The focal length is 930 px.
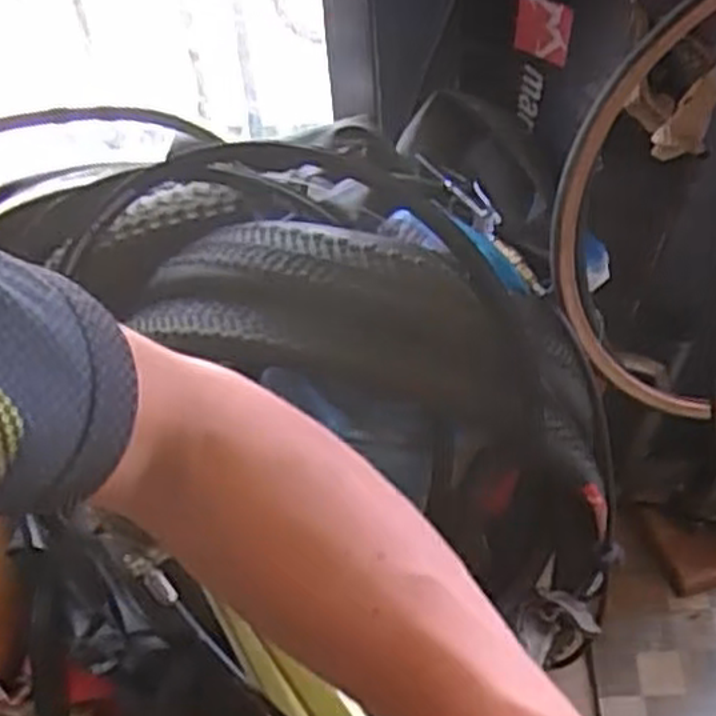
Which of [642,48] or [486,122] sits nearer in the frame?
[642,48]

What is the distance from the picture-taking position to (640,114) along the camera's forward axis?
3.050ft

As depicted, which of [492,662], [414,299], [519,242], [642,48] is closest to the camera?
[492,662]

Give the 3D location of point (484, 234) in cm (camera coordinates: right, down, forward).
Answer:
(14.4, -14.1, 103.4)

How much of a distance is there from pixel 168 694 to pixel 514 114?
782 mm

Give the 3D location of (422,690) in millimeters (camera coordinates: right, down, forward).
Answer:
(24, 118, 341)

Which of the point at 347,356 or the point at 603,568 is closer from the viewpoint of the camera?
the point at 347,356

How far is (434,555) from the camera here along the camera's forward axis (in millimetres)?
367

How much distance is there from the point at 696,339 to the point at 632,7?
1.586 ft

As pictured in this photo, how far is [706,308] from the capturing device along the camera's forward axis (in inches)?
45.16

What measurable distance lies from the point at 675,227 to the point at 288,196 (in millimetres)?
447

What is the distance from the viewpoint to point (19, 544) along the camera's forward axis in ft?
4.016

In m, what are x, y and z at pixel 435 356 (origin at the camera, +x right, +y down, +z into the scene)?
(0.082, -0.002, 0.963)

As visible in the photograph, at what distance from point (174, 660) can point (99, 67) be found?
78.3 centimetres

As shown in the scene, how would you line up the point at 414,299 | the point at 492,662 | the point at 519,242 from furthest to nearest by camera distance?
the point at 519,242
the point at 414,299
the point at 492,662

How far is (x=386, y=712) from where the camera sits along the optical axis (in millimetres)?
362

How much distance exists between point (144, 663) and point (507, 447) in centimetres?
48.3

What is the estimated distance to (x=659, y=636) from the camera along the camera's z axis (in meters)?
1.361

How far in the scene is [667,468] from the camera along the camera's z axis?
4.949 ft

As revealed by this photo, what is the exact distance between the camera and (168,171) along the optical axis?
106.2cm

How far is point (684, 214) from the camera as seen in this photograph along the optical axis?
1.030m

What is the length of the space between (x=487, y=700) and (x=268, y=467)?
114mm

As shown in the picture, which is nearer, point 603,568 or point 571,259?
point 571,259
